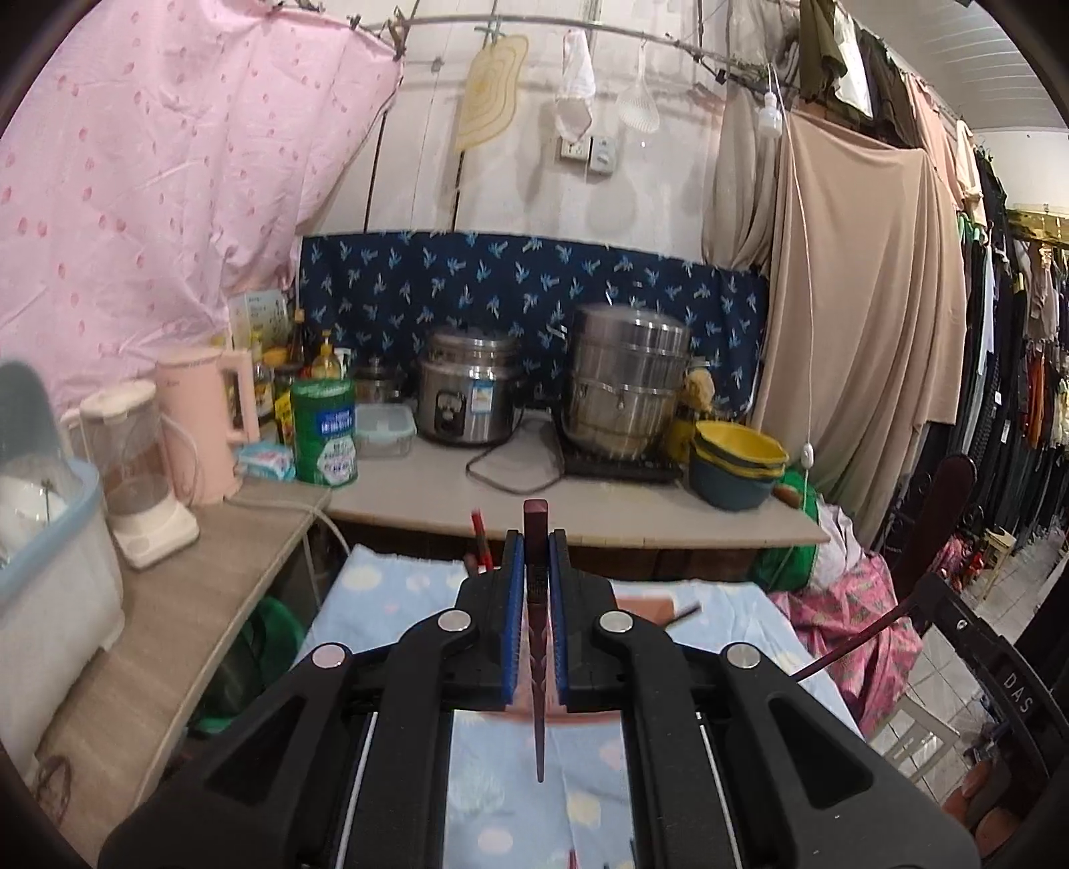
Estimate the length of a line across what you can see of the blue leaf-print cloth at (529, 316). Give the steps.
Physical span ≈ 40.4 cm
Opposite edges: (523, 375), (539, 236)
Apparent span = sqrt((539 - 523)^2 + (375 - 236)^2) = 140 px
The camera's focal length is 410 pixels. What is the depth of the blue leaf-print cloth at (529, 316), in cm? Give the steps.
Depth = focal length * physical span / apparent span = 410 * 40.4 / 140 = 118.3 cm
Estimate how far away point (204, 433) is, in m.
0.485
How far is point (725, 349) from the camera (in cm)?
110.4
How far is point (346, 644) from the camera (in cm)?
40.1
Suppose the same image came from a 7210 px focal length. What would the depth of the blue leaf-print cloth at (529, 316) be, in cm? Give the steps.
Depth = focal length * physical span / apparent span = 7210 * 40.4 / 140 = 2080.6 cm
